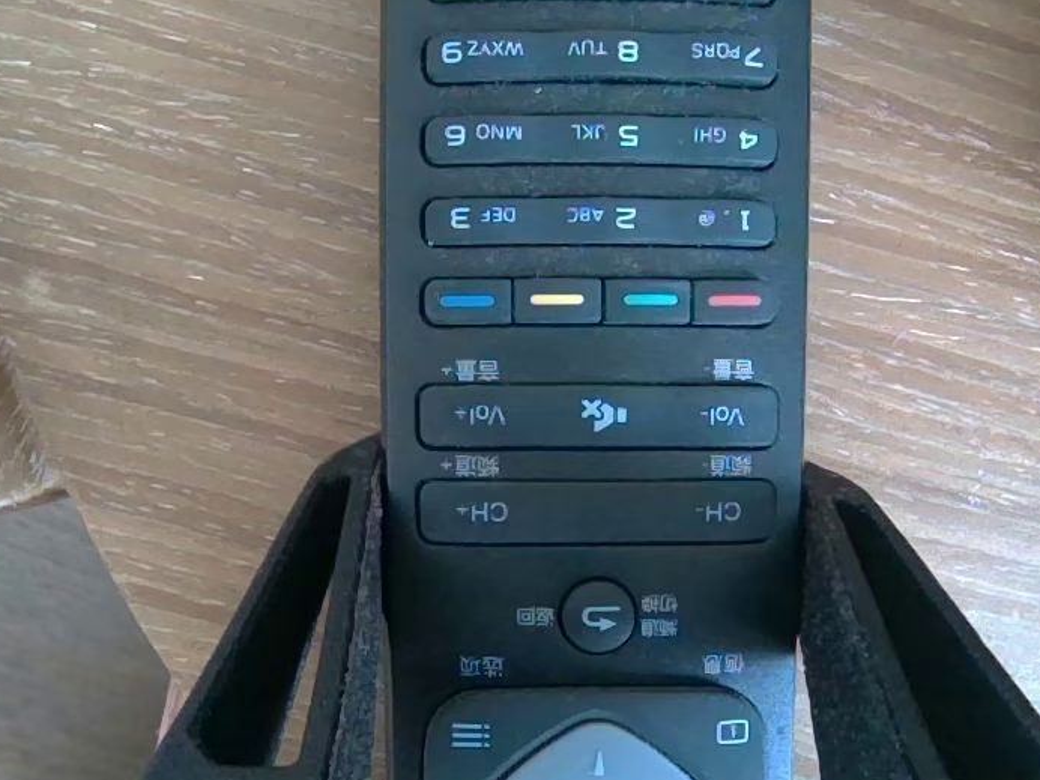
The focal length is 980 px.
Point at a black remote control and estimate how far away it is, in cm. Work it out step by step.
Location: (592, 78)
Edges: (386, 495), (798, 499)
Span in the image = sqrt((798 - 386)^2 + (499 - 495)^2) = 412 px
True span ≈ 4.8 cm
Depth = focal length * true span / span in the image = 980 * 4.8 / 412 = 11.4 cm
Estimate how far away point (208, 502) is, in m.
0.14
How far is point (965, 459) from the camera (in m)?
0.13
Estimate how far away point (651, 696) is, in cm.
11.2
